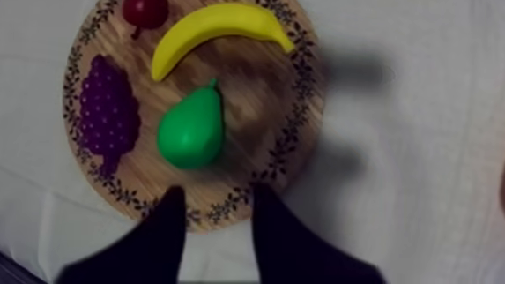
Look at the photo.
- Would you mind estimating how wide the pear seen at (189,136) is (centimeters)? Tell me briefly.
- Around 5.8 centimetres across.
